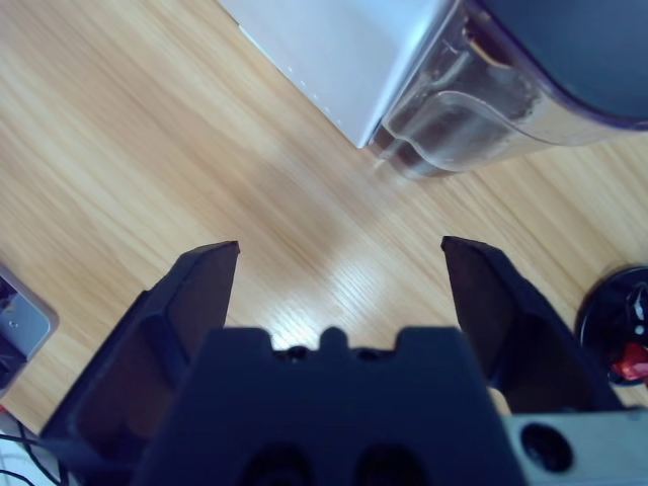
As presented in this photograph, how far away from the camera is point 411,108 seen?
0.138 m

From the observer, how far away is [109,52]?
220mm

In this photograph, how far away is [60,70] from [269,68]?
0.160 meters

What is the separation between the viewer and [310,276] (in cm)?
24.9

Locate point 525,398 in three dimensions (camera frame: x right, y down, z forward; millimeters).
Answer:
(50, 36, 77)

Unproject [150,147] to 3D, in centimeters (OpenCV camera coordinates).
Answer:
(-14.0, -8.5, 23.1)

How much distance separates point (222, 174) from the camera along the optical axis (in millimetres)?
236

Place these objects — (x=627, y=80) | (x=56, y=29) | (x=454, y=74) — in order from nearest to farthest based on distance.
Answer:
(x=627, y=80) → (x=454, y=74) → (x=56, y=29)

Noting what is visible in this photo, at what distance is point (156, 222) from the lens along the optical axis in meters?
0.238

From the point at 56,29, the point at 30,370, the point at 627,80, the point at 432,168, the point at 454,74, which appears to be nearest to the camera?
the point at 627,80

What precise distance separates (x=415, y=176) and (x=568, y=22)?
16.1 centimetres

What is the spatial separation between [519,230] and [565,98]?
202 millimetres

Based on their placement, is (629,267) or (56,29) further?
(629,267)

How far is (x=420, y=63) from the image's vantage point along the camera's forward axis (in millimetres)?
106

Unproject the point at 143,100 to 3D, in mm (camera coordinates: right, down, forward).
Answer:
(-143, -119, 226)

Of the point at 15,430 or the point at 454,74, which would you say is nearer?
the point at 454,74

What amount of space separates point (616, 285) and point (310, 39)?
0.303m

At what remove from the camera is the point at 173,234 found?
24.0 cm

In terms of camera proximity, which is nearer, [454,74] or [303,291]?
[454,74]

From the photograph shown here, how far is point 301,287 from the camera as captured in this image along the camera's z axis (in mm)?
250

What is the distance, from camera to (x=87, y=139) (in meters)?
0.228

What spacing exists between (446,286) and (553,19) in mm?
205

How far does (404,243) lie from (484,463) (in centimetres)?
21.7
